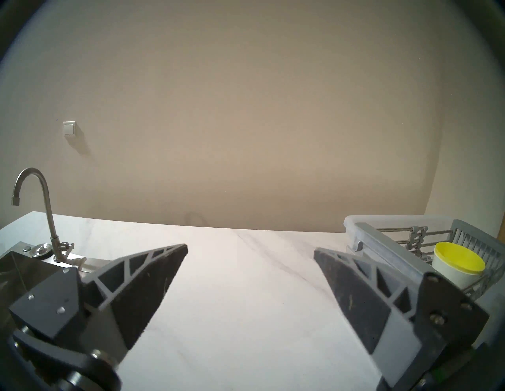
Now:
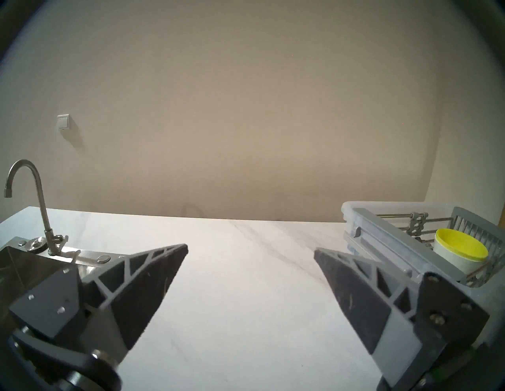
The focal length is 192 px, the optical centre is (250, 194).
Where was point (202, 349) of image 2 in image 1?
[207, 358]
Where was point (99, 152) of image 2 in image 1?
[105, 160]
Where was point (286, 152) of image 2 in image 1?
[289, 163]
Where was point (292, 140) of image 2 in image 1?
[295, 151]
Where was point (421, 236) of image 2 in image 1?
[420, 249]
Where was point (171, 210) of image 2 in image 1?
[174, 219]
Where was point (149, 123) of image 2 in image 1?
[156, 133]
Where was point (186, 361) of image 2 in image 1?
[191, 369]
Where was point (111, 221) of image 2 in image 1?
[116, 229]
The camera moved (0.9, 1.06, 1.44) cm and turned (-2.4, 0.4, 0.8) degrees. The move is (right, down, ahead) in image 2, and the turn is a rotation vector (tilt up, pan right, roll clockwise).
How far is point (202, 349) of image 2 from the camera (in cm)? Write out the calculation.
Same point in image 1: (207, 358)
Lens distortion: too large to triangulate
Depth ≈ 29.7 cm
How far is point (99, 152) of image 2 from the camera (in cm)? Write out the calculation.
Same point in image 1: (105, 160)
Lens distortion: too large to triangulate
Depth ≈ 88.8 cm
